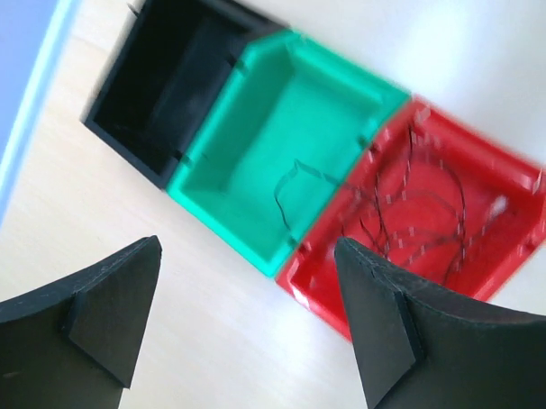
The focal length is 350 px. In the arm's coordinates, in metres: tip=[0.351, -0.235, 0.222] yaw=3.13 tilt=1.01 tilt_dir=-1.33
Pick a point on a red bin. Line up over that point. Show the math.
Red bin: pixel (487, 146)
Where the gripper would land: (313, 237)
Gap right in the image: about 0.121 m
Gap up in the image: about 0.063 m
Image right, in the arm's axes = (cos(yaw), sin(yaw)) = (cos(3.13), sin(3.13)) = (-1.000, 0.012)
Image up, in the arm's axes = (-sin(yaw), cos(yaw)) = (-0.012, -1.000)
Move = gap right * image right + gap up * image up = 0.121 * (-1.000, 0.012) + 0.063 * (-0.012, -1.000) = (-0.122, -0.062) m
Goal = tip + move = (0.351, -0.235) + (-0.122, -0.062) = (0.229, -0.297) m
Distance to move = sqrt((-0.122)^2 + (-0.062)^2) = 0.137 m
Lined up before moving (within 0.02 m)? 0.137 >= 0.02, so no
